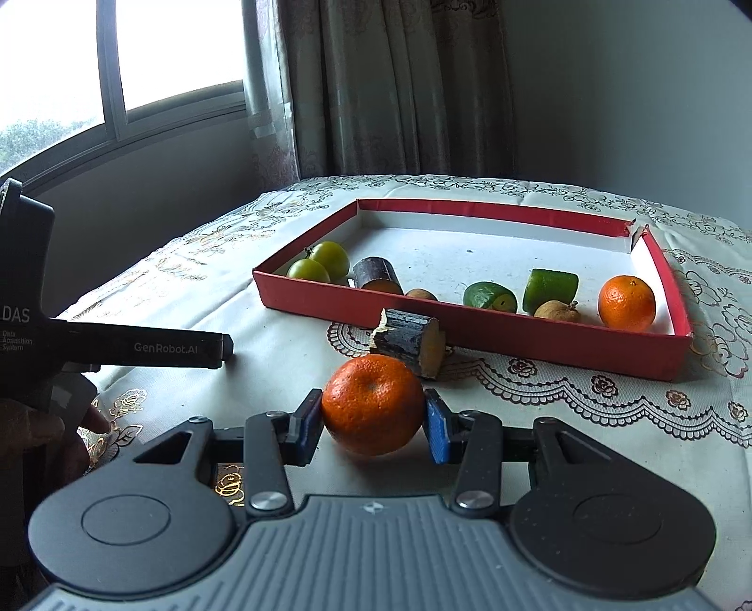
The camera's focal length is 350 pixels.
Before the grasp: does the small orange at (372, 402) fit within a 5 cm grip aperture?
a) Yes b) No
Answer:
a)
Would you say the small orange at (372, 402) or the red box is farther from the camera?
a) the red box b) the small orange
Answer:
a)
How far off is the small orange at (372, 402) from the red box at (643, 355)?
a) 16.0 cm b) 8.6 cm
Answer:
a)
